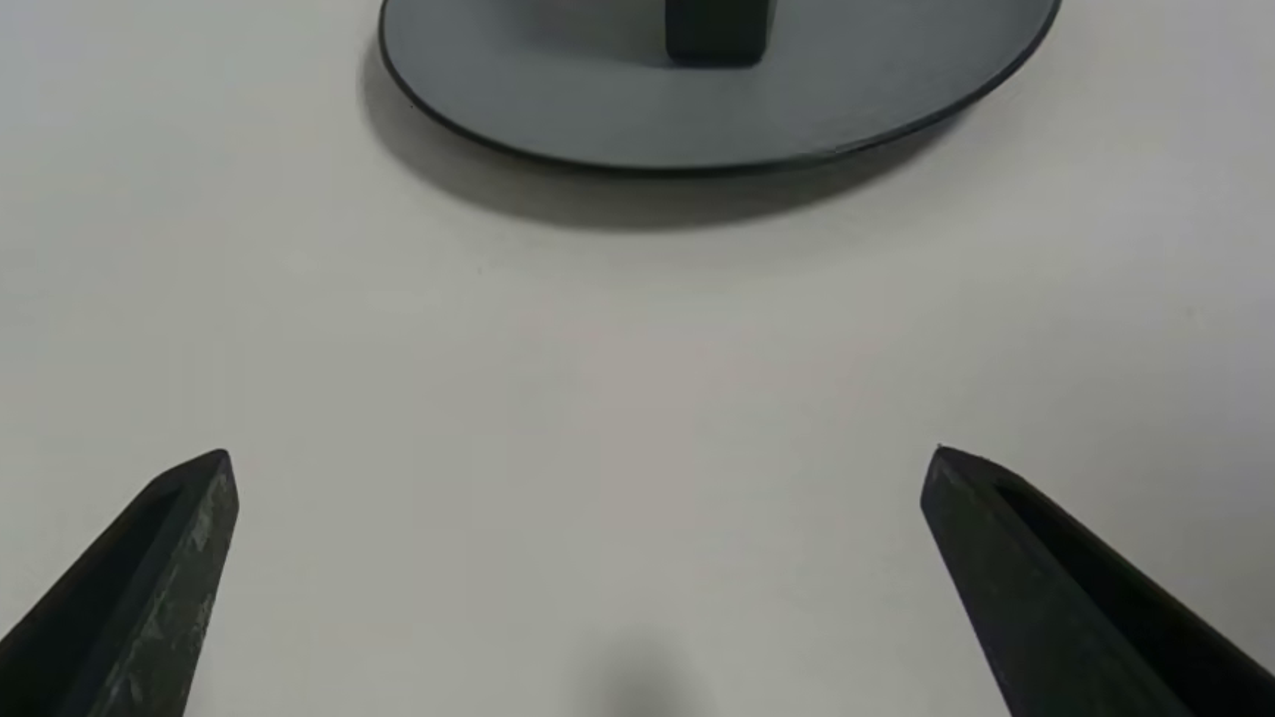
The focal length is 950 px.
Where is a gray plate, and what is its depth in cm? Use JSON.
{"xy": [523, 43], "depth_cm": 33.7}
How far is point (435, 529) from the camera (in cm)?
23.4
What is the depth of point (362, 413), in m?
0.259
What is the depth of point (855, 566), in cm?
21.1
